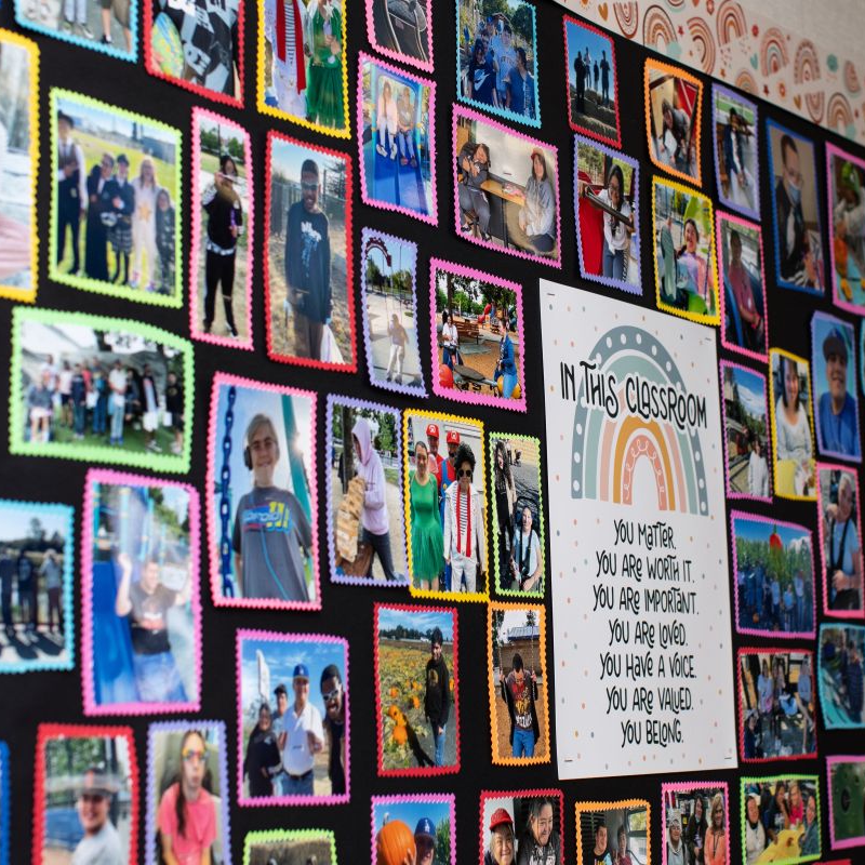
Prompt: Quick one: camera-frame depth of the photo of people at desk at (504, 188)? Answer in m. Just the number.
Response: 2.078

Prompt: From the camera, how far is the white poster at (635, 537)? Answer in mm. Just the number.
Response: 2161

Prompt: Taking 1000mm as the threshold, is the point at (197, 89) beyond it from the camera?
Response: yes

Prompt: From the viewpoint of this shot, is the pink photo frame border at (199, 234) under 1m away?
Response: no

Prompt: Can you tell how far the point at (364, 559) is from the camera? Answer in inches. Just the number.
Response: 74.6

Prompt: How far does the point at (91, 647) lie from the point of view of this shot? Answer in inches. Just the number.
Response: 66.9

